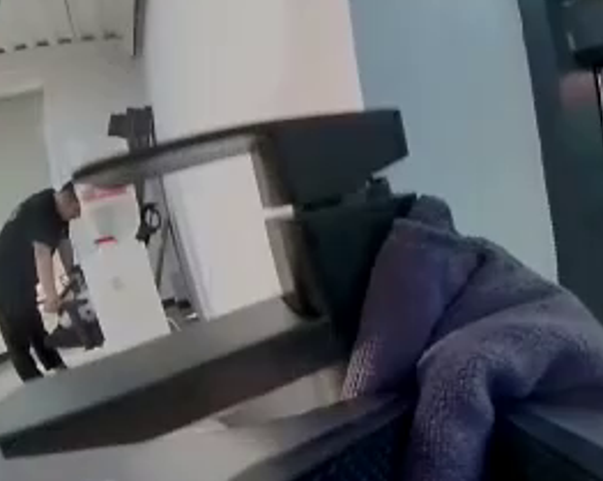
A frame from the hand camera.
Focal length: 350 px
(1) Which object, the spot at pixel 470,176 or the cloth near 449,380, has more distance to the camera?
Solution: the spot at pixel 470,176
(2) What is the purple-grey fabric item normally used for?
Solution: It looks like a towel or cloth, normally used for wiping or drying things.
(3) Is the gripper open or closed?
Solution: It is open.
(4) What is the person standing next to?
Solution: The person is standing next to a white box-shaped object with red markings.
